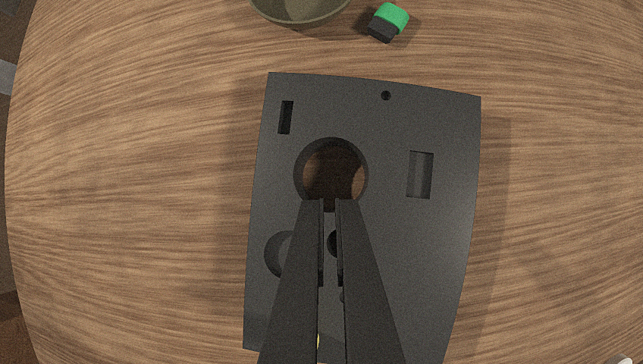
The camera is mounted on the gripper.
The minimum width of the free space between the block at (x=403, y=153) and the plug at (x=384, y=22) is 5.0 cm.
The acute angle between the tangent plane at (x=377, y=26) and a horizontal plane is 1°.
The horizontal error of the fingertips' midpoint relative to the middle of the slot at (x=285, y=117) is 6.5 cm.
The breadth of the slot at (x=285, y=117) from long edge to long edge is 0.8 cm.
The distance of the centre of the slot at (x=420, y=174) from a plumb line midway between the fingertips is 5.7 cm.
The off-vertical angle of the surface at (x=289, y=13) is 90°.
